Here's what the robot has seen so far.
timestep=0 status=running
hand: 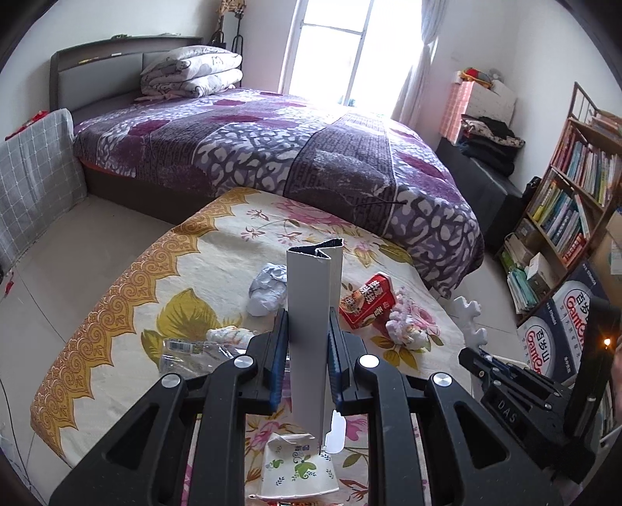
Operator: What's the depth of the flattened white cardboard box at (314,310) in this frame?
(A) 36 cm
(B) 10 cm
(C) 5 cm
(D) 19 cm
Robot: B
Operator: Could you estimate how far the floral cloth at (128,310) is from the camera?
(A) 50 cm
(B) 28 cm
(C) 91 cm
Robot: B
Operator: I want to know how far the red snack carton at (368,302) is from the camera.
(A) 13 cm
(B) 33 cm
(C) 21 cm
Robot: B
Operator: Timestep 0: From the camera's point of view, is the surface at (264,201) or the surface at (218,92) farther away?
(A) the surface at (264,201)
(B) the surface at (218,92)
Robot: B
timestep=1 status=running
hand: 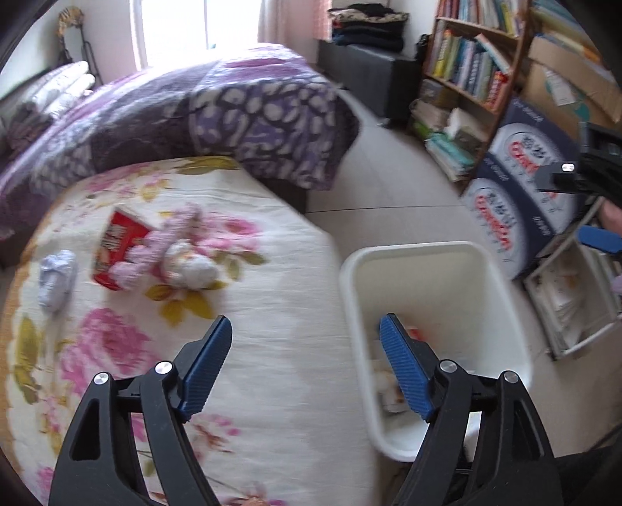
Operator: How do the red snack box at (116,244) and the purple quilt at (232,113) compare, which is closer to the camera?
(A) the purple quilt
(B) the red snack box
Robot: B
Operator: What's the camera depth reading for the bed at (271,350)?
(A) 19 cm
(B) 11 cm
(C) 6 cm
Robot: A
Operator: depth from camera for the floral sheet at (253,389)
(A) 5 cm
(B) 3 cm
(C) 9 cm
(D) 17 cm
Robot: D
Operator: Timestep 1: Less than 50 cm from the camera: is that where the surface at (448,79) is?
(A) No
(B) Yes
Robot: A
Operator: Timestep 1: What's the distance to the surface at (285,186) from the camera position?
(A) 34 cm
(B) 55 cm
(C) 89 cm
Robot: B
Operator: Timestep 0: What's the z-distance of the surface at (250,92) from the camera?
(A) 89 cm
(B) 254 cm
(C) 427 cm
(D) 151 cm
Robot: D
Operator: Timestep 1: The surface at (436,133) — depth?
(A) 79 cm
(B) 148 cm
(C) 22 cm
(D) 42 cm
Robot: A
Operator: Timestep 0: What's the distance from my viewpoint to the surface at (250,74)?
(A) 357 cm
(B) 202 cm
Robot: B
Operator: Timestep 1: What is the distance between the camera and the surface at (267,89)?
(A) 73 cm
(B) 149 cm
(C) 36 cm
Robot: C
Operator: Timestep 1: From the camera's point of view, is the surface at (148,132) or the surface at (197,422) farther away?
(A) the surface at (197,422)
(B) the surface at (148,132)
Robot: B
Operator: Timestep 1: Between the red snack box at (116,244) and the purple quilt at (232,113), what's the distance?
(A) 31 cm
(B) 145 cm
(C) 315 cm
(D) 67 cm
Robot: A
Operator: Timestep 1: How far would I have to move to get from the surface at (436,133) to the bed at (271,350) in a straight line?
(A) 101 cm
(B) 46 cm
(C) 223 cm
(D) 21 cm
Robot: A
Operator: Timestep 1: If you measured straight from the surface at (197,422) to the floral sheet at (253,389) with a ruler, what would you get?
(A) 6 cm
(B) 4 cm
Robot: A
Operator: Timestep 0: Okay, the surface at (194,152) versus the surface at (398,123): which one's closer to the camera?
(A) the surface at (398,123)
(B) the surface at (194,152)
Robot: B
